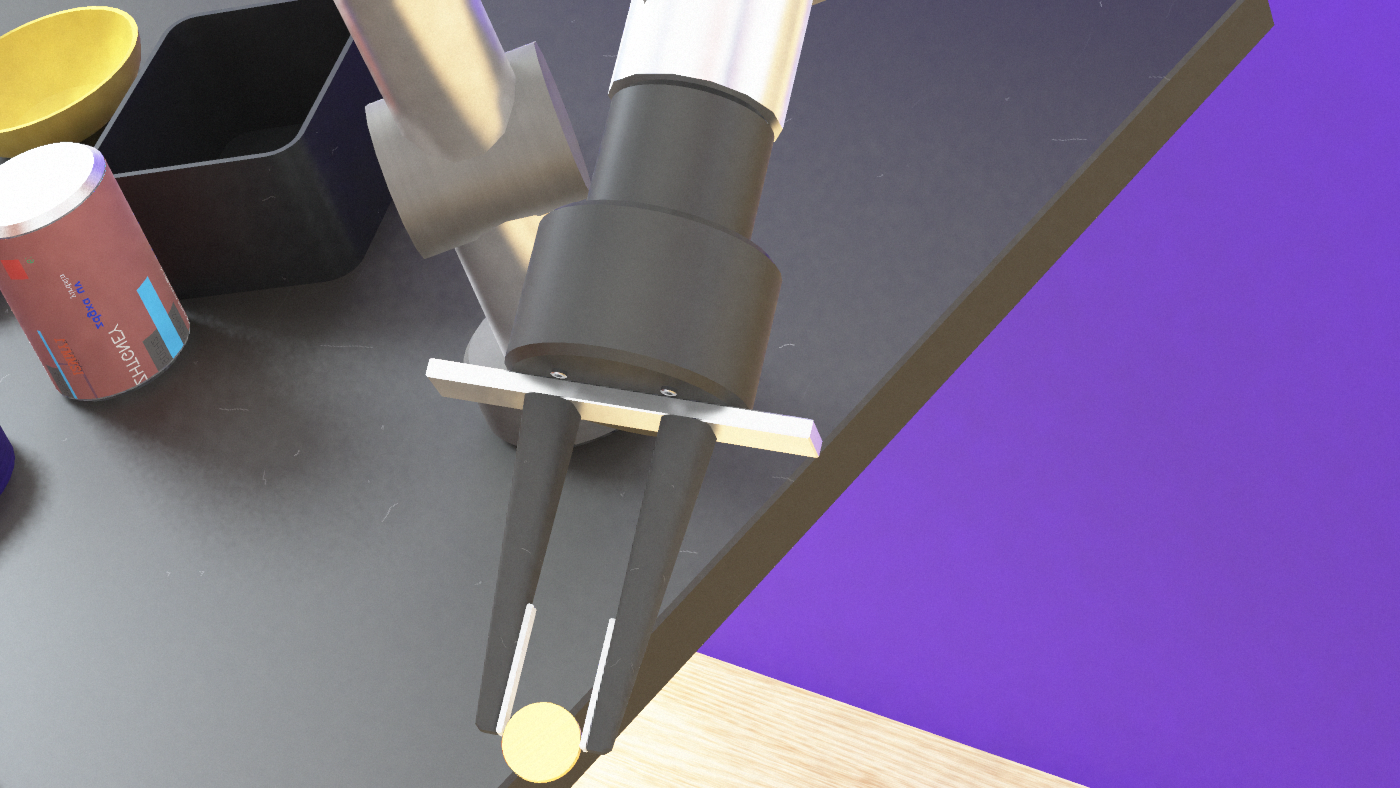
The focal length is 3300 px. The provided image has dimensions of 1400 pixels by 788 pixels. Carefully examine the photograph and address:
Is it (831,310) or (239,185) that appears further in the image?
(239,185)

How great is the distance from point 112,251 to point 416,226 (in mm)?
245

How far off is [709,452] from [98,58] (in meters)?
0.990

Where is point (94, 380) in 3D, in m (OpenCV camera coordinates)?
(-0.296, -0.007, 1.614)

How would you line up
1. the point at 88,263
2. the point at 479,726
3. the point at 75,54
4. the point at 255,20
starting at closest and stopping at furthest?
the point at 479,726 → the point at 88,263 → the point at 255,20 → the point at 75,54

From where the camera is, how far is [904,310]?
4.828ft

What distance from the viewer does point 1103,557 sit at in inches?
89.27

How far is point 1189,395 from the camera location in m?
2.085

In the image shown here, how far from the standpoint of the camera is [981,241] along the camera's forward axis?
1.494 meters

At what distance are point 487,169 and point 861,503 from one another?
1066mm

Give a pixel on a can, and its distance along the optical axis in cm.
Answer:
(84, 275), 158.1 cm

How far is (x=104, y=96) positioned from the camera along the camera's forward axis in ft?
5.933

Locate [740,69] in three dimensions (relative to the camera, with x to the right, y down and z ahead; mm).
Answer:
(12, -98, 996)

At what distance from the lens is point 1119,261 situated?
2.041 metres

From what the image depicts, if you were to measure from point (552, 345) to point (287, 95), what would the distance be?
0.831 m

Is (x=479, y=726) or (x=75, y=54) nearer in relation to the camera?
(x=479, y=726)

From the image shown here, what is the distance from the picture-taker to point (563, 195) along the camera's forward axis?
4.628ft

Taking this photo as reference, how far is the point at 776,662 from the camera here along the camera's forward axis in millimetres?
2672

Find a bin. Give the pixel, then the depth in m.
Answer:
[244, 110], 1.776 m
